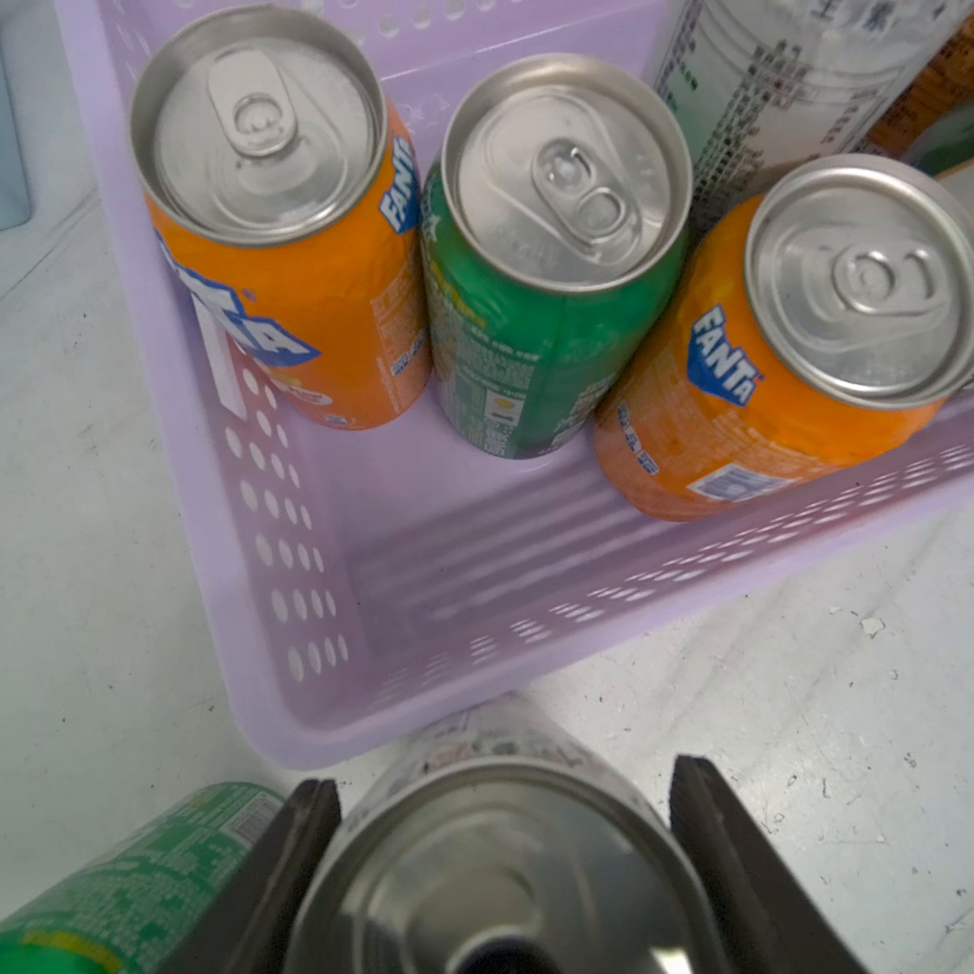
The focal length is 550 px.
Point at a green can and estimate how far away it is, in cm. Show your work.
Location: (554, 200)
Endpoints: (424, 256), (683, 256)
Apparent size = 683 − 424 = 259 px
True size ≈ 5.5 cm
Distance from the camera = focal length × true size / apparent size = 550 × 5.5 / 259 = 11.7 cm
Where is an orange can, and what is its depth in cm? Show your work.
Location: (268, 133)
Endpoints: (166, 256), (417, 185)
Apparent size = √((417 − 166)² + (256 − 185)²) = 261 px
True size ≈ 5.7 cm
Distance from the camera = focal length × true size / apparent size = 550 × 5.7 / 261 = 12.0 cm
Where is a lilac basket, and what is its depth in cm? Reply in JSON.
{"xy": [408, 570], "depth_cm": 20.8}
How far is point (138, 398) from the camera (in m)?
0.217
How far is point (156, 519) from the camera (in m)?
0.210
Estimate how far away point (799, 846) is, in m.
0.201
